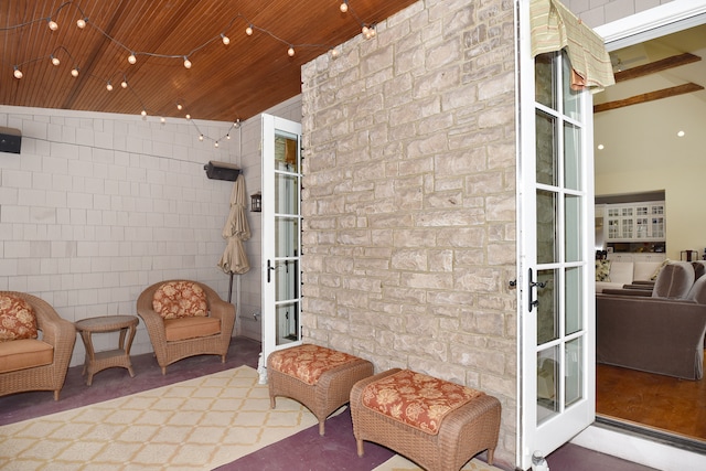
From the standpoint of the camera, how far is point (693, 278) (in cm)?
413

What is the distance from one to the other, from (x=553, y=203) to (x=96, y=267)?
480 cm

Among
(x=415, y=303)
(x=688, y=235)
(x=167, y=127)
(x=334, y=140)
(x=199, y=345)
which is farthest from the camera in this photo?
(x=688, y=235)

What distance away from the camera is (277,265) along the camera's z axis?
3883 millimetres

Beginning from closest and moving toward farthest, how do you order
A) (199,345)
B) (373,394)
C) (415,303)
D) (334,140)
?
(373,394)
(415,303)
(334,140)
(199,345)

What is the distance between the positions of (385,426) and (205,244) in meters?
4.04

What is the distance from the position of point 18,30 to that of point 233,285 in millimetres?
3714

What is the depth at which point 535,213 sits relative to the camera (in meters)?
2.16

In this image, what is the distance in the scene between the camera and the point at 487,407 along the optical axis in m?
2.18

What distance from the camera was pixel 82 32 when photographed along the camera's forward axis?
9.57 ft

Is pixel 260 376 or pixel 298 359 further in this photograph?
pixel 260 376

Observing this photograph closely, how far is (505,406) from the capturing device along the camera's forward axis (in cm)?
235

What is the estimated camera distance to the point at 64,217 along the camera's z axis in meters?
4.44

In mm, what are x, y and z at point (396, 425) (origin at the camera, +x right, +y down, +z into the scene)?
(245, 1069, 2234)

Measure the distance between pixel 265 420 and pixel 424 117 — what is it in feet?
8.25

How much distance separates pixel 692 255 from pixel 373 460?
791 cm

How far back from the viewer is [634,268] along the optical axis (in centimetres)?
712

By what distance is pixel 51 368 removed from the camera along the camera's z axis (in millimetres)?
3420

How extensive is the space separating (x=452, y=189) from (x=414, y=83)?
0.87 meters

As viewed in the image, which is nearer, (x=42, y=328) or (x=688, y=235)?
(x=42, y=328)

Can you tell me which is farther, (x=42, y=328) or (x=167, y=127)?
(x=167, y=127)

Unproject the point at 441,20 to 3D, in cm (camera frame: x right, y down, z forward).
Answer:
(61, -148, 272)

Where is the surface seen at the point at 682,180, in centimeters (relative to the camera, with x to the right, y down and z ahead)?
(631, -106, 760)
